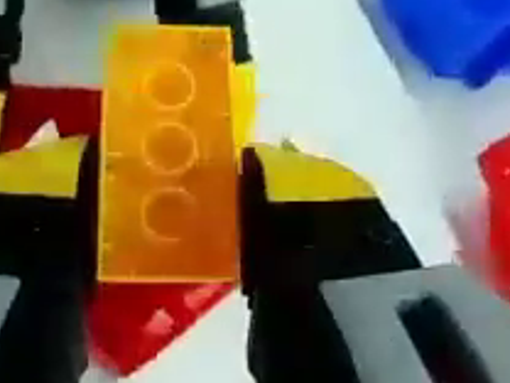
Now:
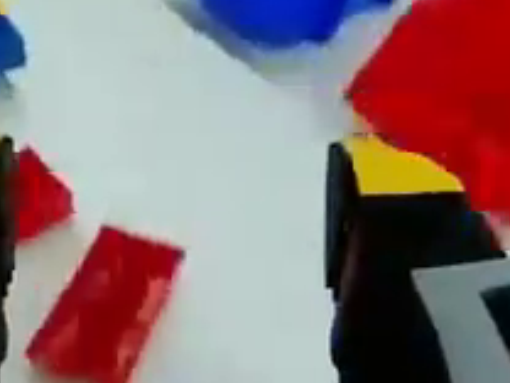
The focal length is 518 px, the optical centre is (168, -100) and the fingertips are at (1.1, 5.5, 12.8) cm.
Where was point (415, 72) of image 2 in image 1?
out of view
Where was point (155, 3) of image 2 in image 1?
out of view
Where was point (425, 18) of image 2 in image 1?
out of view
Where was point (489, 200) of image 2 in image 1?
out of view
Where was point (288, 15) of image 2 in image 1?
[455, 45]
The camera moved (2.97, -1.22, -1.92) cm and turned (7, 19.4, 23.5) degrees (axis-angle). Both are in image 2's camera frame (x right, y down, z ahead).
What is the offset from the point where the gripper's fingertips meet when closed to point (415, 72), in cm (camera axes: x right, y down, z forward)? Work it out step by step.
Same point in image 1: out of view, so can't triangulate
Depth by eye ≈ 21.7 cm
Right of the camera ≈ 11.8 cm
Down from the camera ≈ 8.2 cm
From the fingertips = (right, down, depth) - fingertips = (11.8, 8.2, 21.7) - (1.1, 5.5, 12.8) = (10.7, 2.7, 8.9) cm
Would the fingertips close on that exact spot? no
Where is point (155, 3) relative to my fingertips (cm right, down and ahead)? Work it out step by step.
Same point in image 1: out of view, so can't triangulate
Depth by eye ≈ 36.6 cm
Right of the camera = (x - centre x) * depth / focal length = (155 - 168) * 36.6 / 518 = -0.9 cm
Down from the camera = (y - centre y) * depth / focal length = (3 - (-100)) * 36.6 / 518 = 7.3 cm
From the fingertips = (right, down, depth) - fingertips = (-0.9, 7.3, 36.6) - (1.1, 5.5, 12.8) = (-2.0, 1.8, 23.8) cm
Would the fingertips close on that exact spot? no
